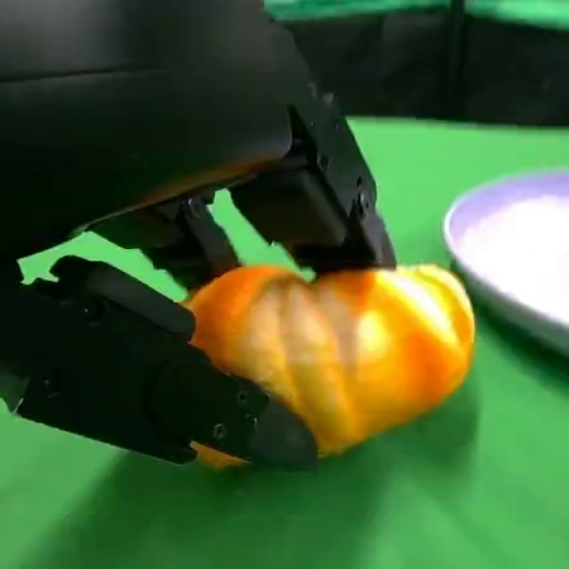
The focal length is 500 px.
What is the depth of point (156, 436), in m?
0.100
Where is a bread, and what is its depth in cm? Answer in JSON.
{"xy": [333, 349], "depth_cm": 13.1}
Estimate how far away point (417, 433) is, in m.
0.164
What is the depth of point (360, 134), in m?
0.535
